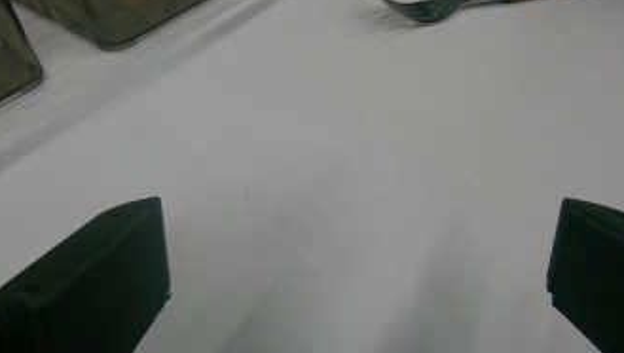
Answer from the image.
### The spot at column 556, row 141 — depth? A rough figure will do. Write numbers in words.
one hundred eighty-eight millimetres

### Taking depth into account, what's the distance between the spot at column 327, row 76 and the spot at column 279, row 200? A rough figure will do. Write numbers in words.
seventy-eight millimetres

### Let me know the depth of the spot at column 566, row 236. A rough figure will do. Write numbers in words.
eighty millimetres

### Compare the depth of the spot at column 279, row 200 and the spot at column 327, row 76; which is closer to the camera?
the spot at column 279, row 200

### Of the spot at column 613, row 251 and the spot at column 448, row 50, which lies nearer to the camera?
the spot at column 613, row 251

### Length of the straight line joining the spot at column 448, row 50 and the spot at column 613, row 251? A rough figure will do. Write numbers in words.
one hundred seventy-nine millimetres

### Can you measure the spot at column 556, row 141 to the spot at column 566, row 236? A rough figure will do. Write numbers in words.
one hundred twenty-nine millimetres

